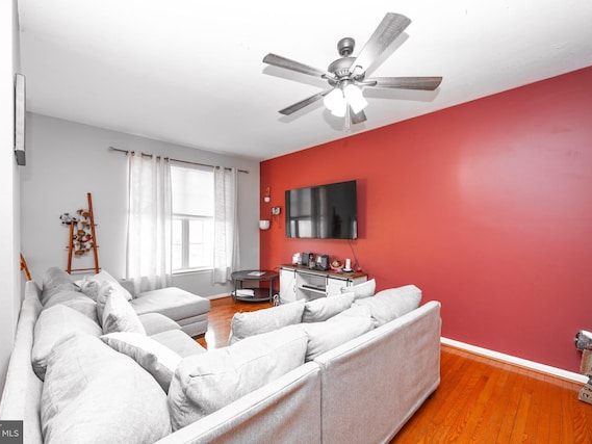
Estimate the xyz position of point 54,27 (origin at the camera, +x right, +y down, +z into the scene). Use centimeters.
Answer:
(-162, -130, 182)

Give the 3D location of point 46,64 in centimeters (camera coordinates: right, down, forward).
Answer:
(-207, -130, 225)

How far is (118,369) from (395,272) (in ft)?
10.7

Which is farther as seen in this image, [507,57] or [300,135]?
[300,135]

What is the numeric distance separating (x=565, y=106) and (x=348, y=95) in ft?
6.83

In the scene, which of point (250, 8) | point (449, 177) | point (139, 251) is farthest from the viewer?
point (139, 251)

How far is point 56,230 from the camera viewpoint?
11.0ft

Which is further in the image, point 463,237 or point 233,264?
point 233,264

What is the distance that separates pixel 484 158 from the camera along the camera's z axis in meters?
2.92

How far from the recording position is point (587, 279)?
2.41 metres

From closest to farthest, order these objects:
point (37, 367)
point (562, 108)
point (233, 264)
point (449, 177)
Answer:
point (37, 367), point (562, 108), point (449, 177), point (233, 264)

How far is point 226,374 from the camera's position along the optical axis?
95cm

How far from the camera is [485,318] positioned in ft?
9.57

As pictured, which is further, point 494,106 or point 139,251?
point 139,251

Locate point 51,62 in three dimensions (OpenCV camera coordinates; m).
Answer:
(-2.00, -1.30, 2.22)

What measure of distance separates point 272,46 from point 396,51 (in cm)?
94

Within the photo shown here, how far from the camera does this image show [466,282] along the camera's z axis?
3038 mm

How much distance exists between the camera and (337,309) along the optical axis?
70.6 inches

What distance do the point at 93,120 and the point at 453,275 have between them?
4.62 m

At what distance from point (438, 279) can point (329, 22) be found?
275 centimetres

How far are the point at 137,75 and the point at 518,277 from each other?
390 cm

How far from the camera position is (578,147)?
8.02ft

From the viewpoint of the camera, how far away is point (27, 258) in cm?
315
